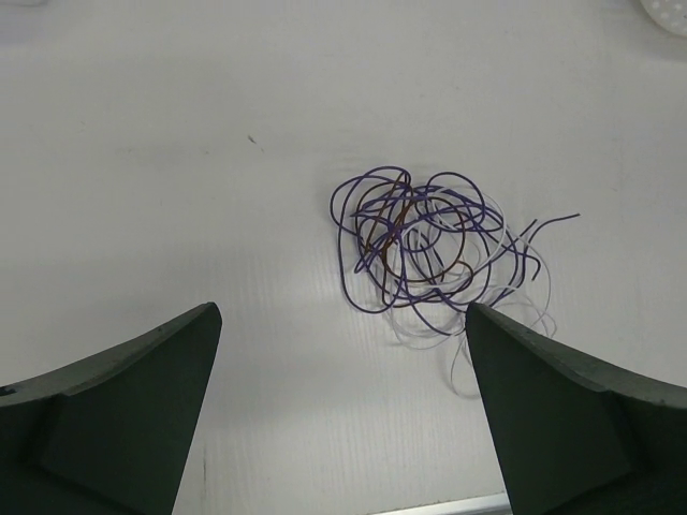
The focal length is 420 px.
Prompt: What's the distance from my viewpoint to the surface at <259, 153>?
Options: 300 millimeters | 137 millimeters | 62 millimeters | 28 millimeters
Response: 300 millimeters

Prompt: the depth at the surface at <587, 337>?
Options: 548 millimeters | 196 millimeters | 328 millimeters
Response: 328 millimeters

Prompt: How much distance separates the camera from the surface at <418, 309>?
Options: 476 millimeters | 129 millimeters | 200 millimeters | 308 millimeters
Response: 308 millimeters

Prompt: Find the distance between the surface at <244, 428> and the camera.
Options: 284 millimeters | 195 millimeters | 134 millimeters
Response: 284 millimeters

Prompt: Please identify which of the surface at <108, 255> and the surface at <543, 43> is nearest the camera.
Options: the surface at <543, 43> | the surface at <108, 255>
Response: the surface at <108, 255>

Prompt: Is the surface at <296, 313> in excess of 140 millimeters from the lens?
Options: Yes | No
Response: Yes

